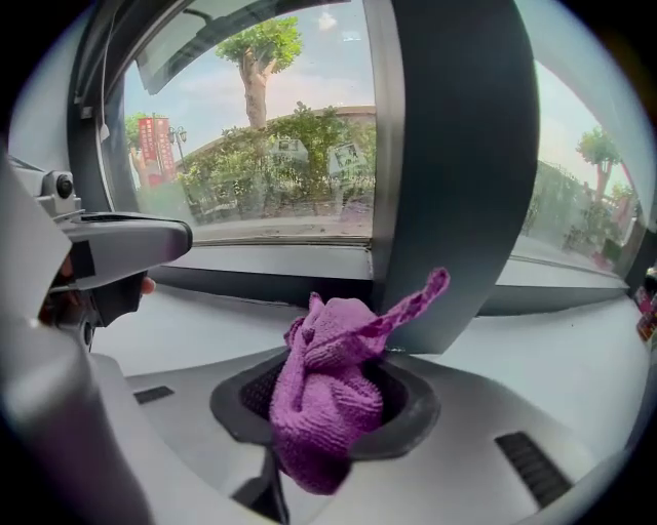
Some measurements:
Kindly provide the distance between the spot at pixel (463, 308) and the post seen at (452, 173). Reply in plain English.
They're about 3.3 inches apart.

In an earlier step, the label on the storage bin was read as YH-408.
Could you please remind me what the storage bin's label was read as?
The storage bin's label was read as YH-408.

Compute the depth of the post seen at (452, 173) in camera coordinates. Reply in plain English.
It's roughly 1.9 inches from the lens.

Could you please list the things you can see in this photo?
There is a purple cloth, a dark holder, a pale surface, windows, a dark pillar, trees, bushes, a red sign and part of a grey device.

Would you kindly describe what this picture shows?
A wide-angle view shows a crumpled purple cloth hanging over a dark holder in front of windows that look out on trees and bushes.

What distance is the spot at pixel (275, 325) from the camera at? Reply in plain English.
Estimated at 6.4 inches.

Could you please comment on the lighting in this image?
Bright daylight through the windows

What distance is the spot at pixel (286, 177) from the camera at? Reply in plain English.
Depth: 7.4 inches.

